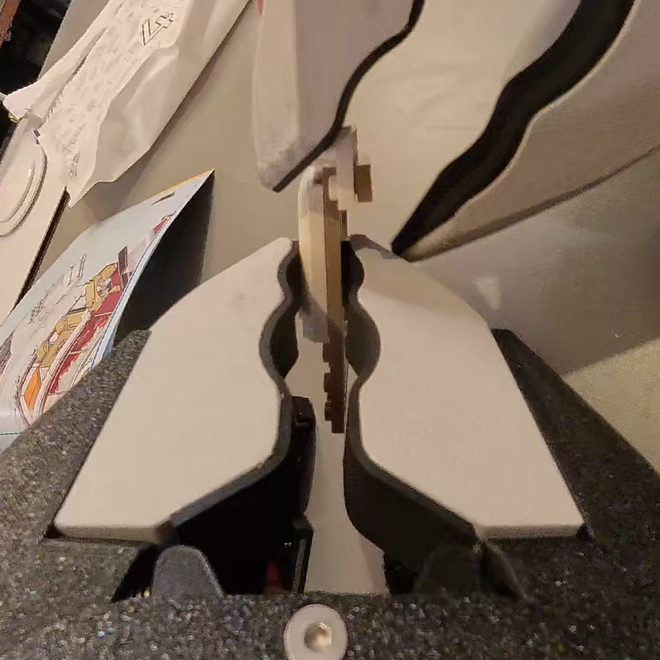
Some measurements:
Prompt: Which of the two, the open instruction booklet near (61, 315) or point (274, 475), is further from the camera?
Response: open instruction booklet near (61, 315)

Prompt: distance from point (274, 475) to point (10, 411) in centimetres?
Response: 23.4

Prompt: Give the depth of the thin tan-and-brown brick assembly near (328, 267) relative to the camera. Report lengths in centimetres.
Response: 11.4

Prompt: What distance is the printed paper bag near (135, 38) from the camera at in centimetres?
Response: 37.0

Prompt: Tell me the distance between the camera and point (10, 411). Report lengths in centimetres.
Response: 25.4

Prompt: Tell me the distance between the camera and point (247, 61). Report lengths in centimetres.
Response: 29.1

